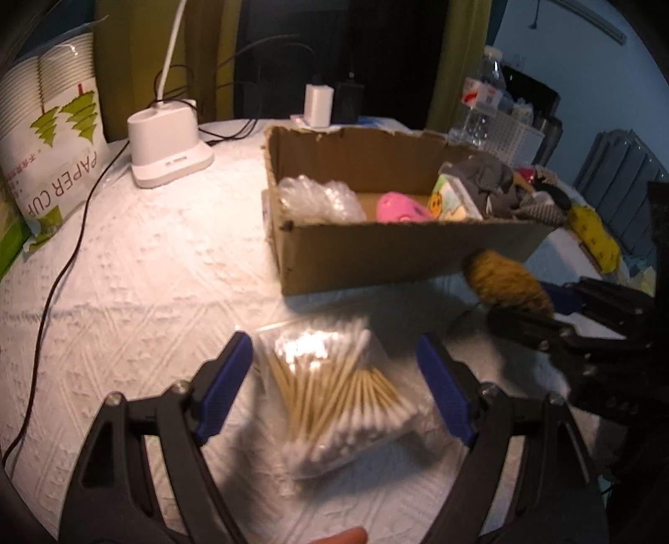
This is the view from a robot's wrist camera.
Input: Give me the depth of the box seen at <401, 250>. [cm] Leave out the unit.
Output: 14.0
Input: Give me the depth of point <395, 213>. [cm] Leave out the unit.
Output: 18.4
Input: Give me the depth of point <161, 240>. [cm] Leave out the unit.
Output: 17.5
